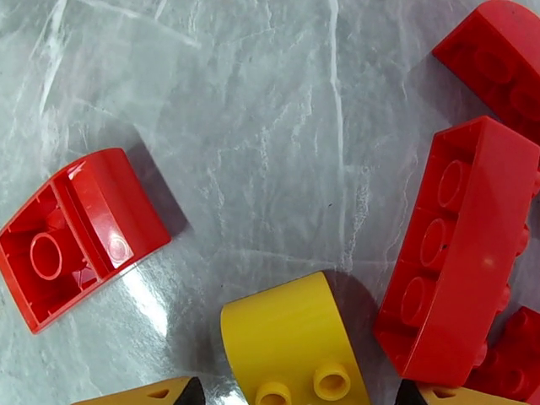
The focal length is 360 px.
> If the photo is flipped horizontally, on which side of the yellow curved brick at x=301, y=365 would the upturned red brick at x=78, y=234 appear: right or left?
right
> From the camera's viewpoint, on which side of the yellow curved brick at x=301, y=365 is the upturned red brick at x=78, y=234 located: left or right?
left
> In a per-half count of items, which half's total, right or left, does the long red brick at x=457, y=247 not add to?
left
